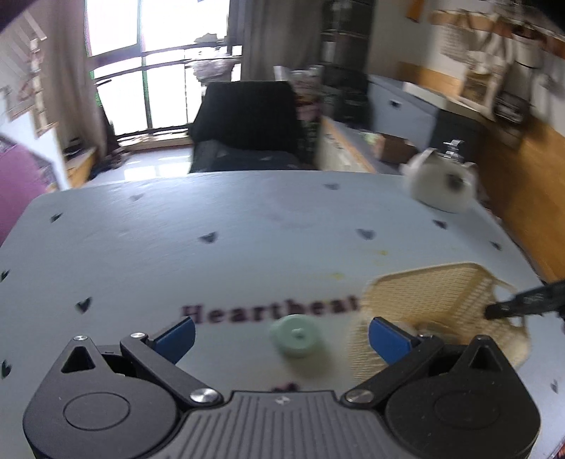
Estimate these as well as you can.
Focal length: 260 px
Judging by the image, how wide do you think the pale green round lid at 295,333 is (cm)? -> Side to side, the width of the pale green round lid at 295,333 is about 4.9 centimeters.
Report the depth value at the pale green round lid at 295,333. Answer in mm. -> The z-distance from the camera to the pale green round lid at 295,333 is 272 millimeters.
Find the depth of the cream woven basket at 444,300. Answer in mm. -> The z-distance from the camera to the cream woven basket at 444,300 is 274 millimeters.
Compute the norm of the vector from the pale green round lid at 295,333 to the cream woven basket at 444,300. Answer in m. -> The direct distance between the pale green round lid at 295,333 and the cream woven basket at 444,300 works out to 0.185 meters.
